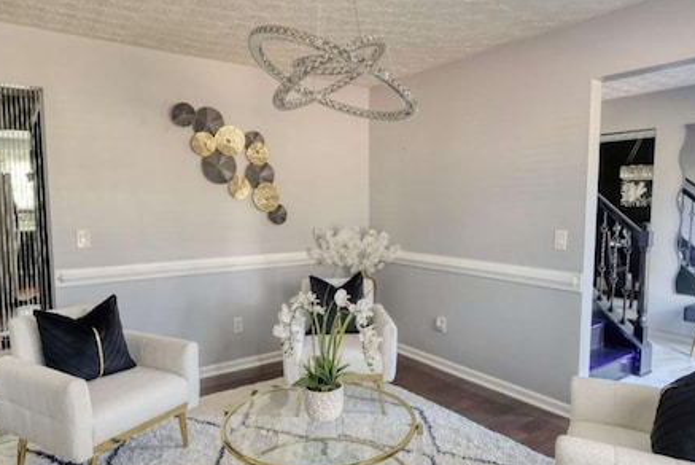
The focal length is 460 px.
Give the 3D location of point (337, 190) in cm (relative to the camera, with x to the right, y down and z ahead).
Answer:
(-8, -40, 441)

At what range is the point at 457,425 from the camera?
2.86m

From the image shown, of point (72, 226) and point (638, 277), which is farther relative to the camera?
point (638, 277)

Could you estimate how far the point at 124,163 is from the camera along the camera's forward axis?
336cm

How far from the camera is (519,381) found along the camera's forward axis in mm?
3326

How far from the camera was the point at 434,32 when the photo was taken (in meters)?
3.04

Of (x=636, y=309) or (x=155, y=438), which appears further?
(x=636, y=309)

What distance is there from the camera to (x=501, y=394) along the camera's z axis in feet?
11.1

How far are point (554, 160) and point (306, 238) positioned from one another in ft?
7.17

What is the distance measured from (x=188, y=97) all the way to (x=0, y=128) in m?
1.22

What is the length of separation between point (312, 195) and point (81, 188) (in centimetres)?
183

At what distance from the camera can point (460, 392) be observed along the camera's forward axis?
135 inches

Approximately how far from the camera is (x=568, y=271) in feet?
9.85

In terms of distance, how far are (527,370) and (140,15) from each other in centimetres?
344

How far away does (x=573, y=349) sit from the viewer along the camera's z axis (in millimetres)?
3002

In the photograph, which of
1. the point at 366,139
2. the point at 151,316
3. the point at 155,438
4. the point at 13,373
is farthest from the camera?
the point at 366,139

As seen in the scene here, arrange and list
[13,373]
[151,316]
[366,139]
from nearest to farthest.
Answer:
[13,373] < [151,316] < [366,139]

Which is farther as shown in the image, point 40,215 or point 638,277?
point 638,277

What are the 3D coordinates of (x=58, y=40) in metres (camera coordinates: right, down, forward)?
(-1.90, -1.26, 3.08)

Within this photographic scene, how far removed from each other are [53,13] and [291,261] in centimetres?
242

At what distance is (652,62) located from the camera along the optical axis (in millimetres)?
2558

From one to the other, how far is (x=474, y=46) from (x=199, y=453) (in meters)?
3.22

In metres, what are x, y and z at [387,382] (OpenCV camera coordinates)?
(0.29, 1.08, 3.27)
